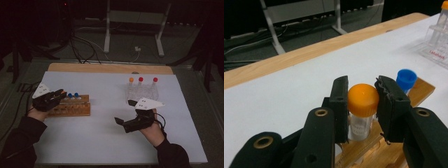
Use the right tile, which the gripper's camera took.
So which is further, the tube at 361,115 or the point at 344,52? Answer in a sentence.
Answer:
Looking at the tube at 361,115 and the point at 344,52, the one further back is the point at 344,52.
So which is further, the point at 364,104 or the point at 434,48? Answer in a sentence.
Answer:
Looking at the point at 364,104 and the point at 434,48, the one further back is the point at 434,48.
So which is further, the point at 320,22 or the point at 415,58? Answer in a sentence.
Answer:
Looking at the point at 320,22 and the point at 415,58, the one further back is the point at 320,22.
